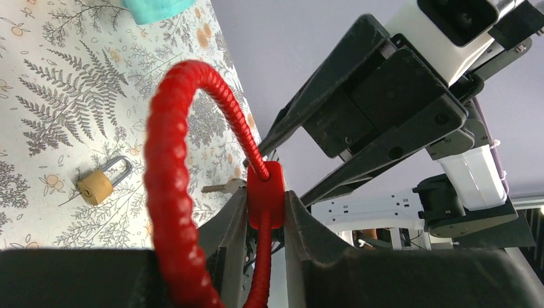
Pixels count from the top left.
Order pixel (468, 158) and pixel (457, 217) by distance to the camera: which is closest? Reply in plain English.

Of pixel (468, 158) and pixel (457, 217), the shallower in depth is pixel (468, 158).

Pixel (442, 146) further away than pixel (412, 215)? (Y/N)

N

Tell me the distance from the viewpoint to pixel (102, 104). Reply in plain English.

The estimated depth of pixel (102, 104) from the camera is 331 mm.

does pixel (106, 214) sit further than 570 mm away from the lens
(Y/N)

N

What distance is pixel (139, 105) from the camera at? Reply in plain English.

Pixel (139, 105) has a depth from the camera of 389 mm.

